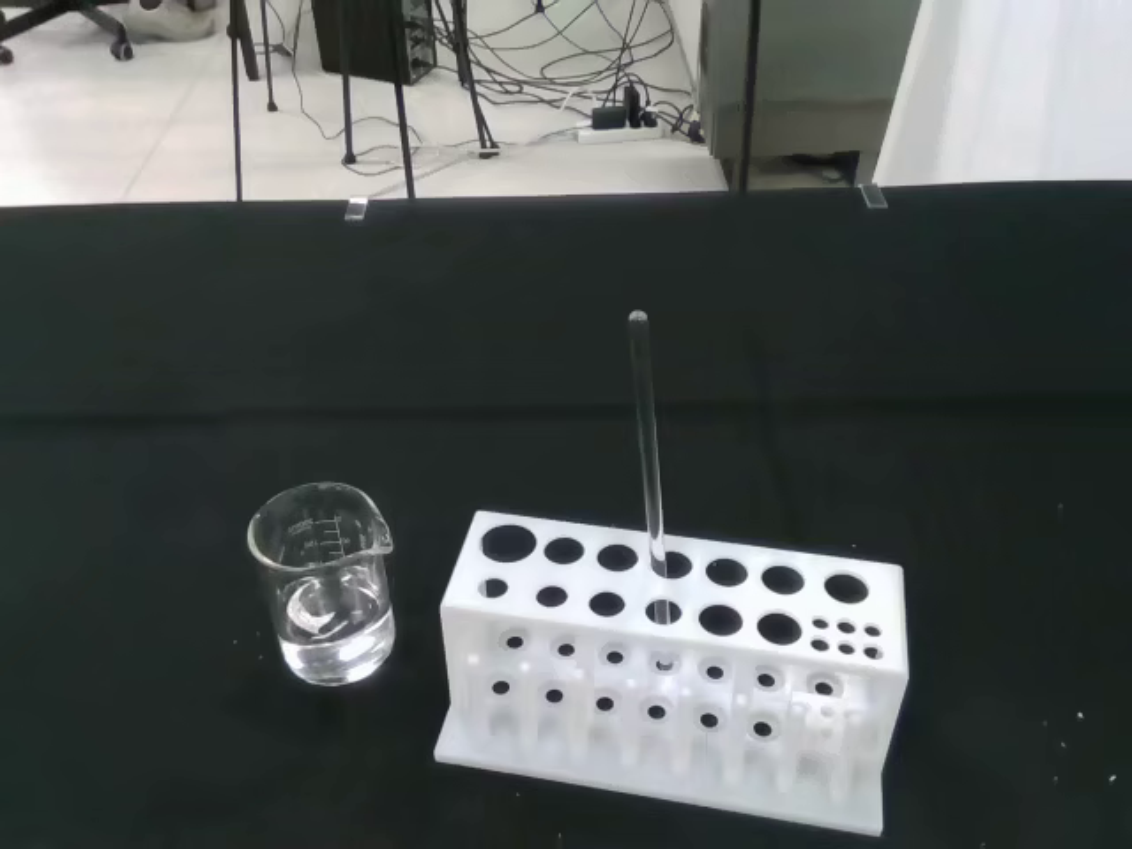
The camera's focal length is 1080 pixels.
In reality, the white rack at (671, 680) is 133 mm wide.
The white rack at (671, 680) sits 541 mm from the camera.
